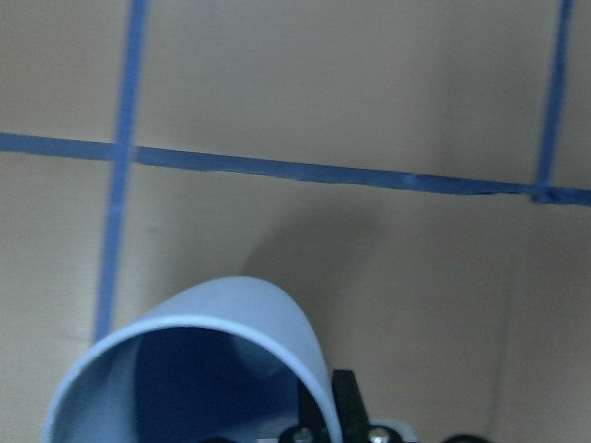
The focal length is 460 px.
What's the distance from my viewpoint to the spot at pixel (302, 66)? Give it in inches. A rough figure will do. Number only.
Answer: 10
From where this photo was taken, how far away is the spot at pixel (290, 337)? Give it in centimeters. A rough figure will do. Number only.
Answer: 15
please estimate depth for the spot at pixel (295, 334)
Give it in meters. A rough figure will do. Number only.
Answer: 0.17
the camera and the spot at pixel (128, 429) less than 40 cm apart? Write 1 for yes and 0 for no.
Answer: 1
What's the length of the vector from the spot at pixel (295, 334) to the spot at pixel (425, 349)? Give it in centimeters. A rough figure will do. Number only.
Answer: 13
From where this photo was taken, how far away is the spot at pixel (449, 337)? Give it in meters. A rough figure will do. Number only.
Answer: 0.27
